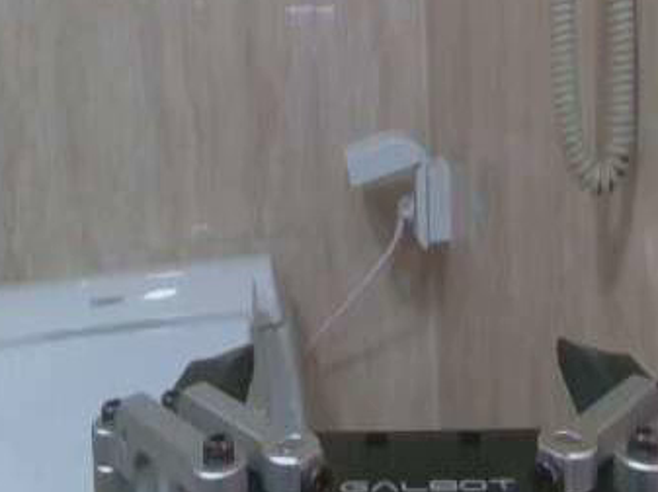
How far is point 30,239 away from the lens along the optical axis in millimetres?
925

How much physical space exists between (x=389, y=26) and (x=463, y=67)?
15.6 centimetres

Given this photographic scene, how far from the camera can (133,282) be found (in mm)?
809

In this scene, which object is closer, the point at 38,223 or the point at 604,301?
the point at 604,301

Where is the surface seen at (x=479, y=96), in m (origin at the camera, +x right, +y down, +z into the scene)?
(0.182, -0.136, 0.734)

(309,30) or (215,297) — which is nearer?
(215,297)

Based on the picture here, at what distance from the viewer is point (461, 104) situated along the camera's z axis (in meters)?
0.82

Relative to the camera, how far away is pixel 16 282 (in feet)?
3.05

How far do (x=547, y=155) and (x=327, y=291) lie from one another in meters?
0.46

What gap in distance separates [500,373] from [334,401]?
0.980 feet

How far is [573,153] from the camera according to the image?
1.498 feet

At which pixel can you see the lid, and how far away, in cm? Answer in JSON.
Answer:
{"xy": [8, 473], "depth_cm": 60.4}

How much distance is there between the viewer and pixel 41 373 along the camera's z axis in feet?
2.16

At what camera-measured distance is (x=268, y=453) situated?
126mm

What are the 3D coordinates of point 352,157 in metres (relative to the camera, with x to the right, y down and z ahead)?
(0.034, -0.095, 0.872)

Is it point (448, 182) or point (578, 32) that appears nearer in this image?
point (578, 32)

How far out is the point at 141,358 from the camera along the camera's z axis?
2.201ft

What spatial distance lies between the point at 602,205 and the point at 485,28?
12.20 inches
